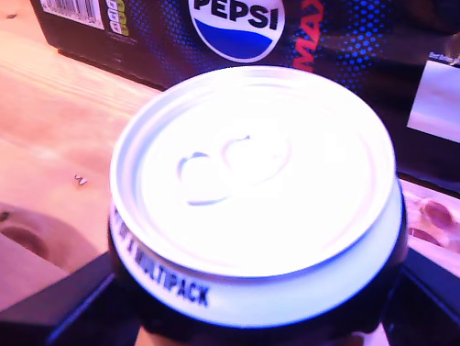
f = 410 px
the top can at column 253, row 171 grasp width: 0.053 m
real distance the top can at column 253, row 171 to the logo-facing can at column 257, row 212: 0.010 m
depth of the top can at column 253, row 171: 0.079 m
